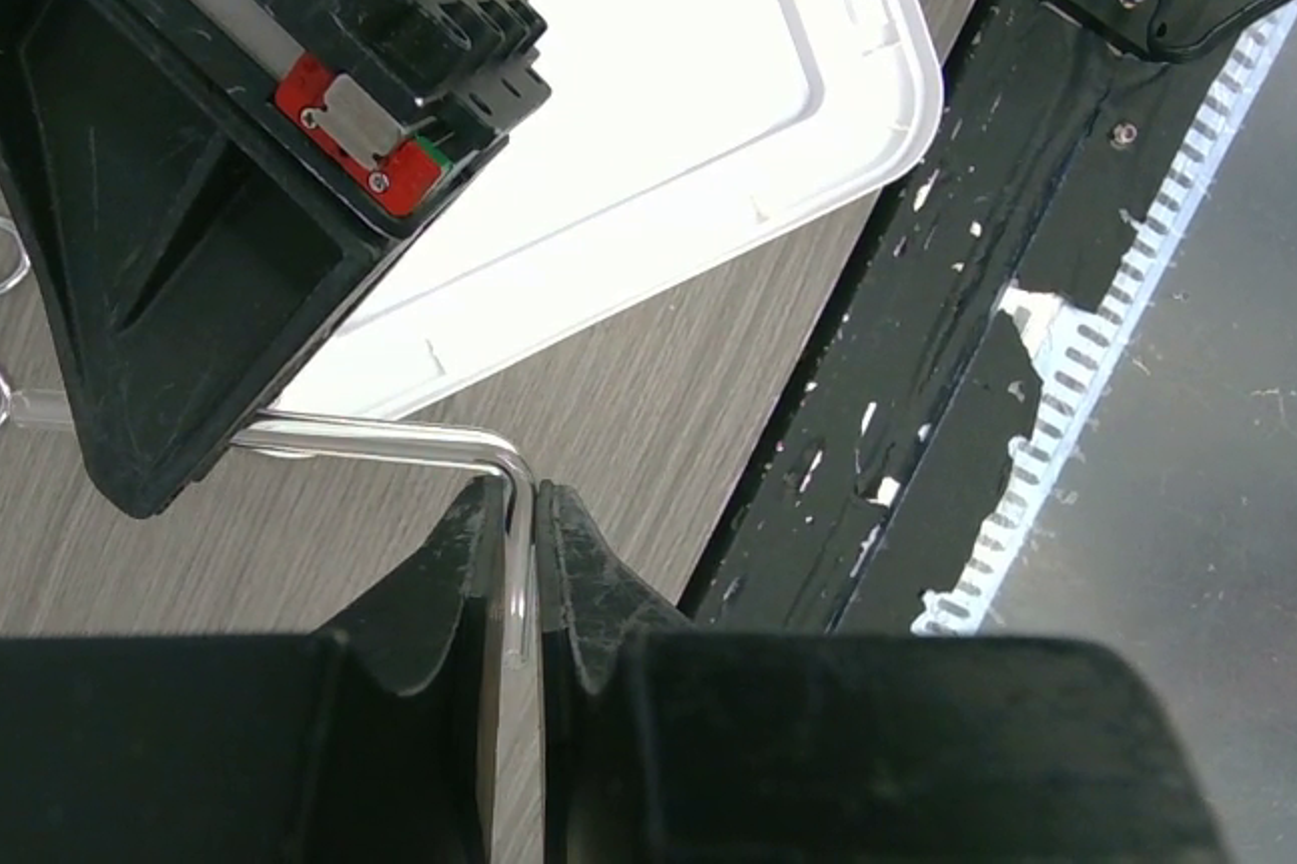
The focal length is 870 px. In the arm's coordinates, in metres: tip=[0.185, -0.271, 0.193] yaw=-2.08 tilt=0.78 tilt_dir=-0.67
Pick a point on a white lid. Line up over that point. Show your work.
White lid: at (744, 107)
Going straight down, the gripper lands at: (443, 387)
Error right in the image ≈ 0.115 m
Error up in the image ≈ 0.104 m
Image right, in the arm's axes = (cos(yaw), sin(yaw)) = (cos(-2.08), sin(-2.08)) = (-0.487, -0.873)
Image up, in the arm's axes = (-sin(yaw), cos(yaw)) = (0.873, -0.487)
Move = error right · image right + error up · image up = 0.115 · (-0.487, -0.873) + 0.104 · (0.873, -0.487) = (0.035, -0.151) m
New position = tip + move = (0.185, -0.271) + (0.035, -0.151) = (0.220, -0.422) m
Distance to move = √(0.035² + (-0.151)²) = 0.155 m
Lined up to begin with (within 0.02 m)? 0.155 ≥ 0.02, so no
